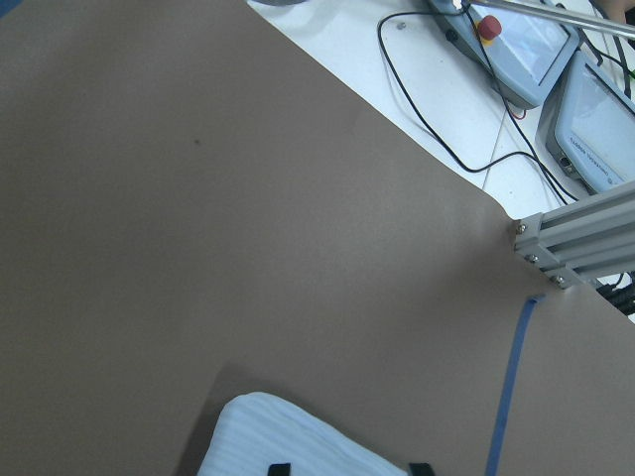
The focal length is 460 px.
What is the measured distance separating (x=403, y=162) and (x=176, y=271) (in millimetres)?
192

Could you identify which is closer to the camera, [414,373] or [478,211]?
[414,373]

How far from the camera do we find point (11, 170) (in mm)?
223

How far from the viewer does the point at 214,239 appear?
263 millimetres

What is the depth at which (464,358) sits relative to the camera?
326 mm

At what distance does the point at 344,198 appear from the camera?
31.6cm

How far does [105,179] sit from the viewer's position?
0.243 meters

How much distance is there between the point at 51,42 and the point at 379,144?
0.217m

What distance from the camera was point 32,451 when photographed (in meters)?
0.196

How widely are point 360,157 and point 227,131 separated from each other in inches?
3.89

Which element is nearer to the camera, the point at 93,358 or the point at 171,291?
the point at 93,358

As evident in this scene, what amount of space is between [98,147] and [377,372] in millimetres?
208

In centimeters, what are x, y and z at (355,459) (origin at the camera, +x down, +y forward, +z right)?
(12.6, 26.5, 2.2)

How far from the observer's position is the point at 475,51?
1.922ft

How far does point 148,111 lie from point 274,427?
19.1cm

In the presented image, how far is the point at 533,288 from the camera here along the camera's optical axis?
0.384m

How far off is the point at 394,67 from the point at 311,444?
433mm

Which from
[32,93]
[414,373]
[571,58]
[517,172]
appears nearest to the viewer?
[32,93]

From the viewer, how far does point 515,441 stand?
32.7 cm

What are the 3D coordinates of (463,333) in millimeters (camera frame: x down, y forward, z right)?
(67, 333, 105)

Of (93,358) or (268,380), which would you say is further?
(268,380)

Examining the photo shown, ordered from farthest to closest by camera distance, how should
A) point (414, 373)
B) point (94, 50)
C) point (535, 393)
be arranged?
point (535, 393)
point (414, 373)
point (94, 50)

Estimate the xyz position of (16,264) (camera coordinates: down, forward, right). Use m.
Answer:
(0.011, 0.213, -0.140)
